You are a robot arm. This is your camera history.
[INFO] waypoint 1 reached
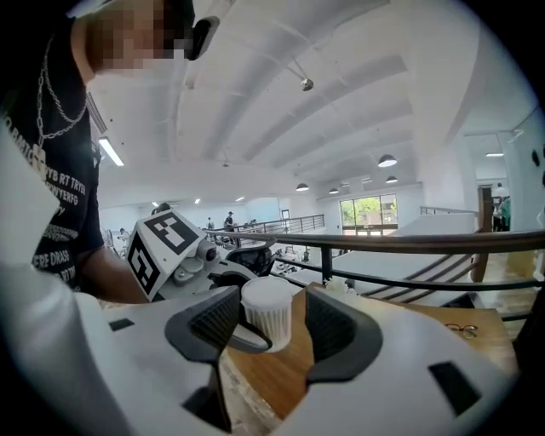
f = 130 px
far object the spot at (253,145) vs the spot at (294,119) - the spot at (253,145)
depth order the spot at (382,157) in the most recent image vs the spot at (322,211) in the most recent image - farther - the spot at (322,211) in the most recent image
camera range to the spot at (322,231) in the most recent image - 6.11 meters
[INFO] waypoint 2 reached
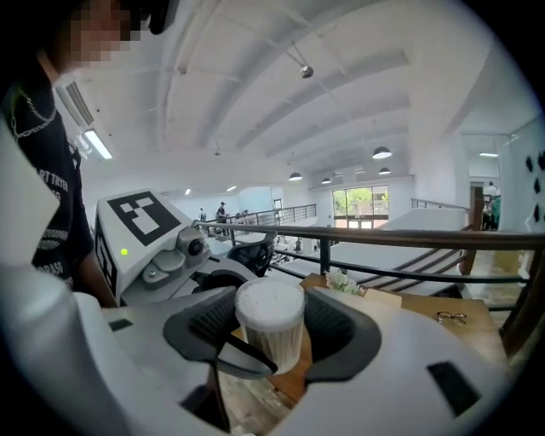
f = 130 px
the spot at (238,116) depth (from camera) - 2.83 meters
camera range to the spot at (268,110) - 2.77 meters
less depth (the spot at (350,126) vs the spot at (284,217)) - the spot at (350,126)
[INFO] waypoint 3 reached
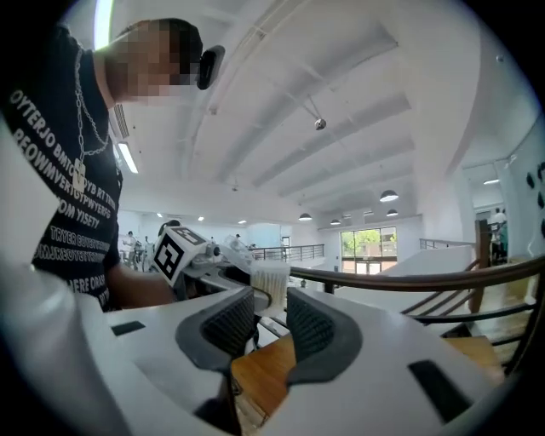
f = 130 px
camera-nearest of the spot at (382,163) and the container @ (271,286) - the container @ (271,286)
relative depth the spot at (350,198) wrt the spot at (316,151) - 2.17 meters
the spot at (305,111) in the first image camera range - 2.54 meters
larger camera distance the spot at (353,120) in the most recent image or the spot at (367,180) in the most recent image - the spot at (367,180) in the most recent image
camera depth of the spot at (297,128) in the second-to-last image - 3.61 meters
